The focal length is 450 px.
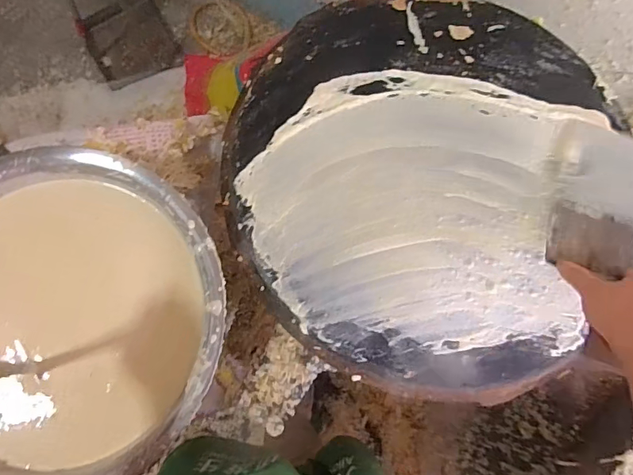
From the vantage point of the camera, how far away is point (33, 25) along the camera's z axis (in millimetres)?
1508

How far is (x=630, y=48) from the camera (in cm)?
92.6

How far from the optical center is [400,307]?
648 mm

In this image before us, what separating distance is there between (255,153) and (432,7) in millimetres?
393

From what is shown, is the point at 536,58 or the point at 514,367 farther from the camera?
the point at 536,58

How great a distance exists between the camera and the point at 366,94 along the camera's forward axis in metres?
0.696

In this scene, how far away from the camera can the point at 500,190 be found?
689mm

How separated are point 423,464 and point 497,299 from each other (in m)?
0.864

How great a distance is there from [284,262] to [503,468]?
62.3 cm

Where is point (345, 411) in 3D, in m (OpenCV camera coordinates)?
(0.078, 0.492, 1.336)

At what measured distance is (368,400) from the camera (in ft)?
4.367

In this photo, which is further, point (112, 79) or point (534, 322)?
point (112, 79)

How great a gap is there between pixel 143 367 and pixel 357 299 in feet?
1.016

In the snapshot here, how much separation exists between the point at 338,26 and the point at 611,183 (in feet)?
1.529

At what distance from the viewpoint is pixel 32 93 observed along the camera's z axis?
4.643ft

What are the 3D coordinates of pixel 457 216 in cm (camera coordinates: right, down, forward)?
(19.7, -3.2, 66.9)

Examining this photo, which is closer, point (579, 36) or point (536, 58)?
point (536, 58)

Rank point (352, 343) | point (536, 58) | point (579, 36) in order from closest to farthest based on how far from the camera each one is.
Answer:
point (352, 343), point (536, 58), point (579, 36)

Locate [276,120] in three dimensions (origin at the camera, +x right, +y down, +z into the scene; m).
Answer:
(-0.062, -0.179, 0.677)

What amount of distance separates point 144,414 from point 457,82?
0.668 m

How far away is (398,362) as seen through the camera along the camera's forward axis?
0.639 m

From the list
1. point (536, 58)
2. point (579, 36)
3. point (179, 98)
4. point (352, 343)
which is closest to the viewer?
point (352, 343)

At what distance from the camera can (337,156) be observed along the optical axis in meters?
0.656
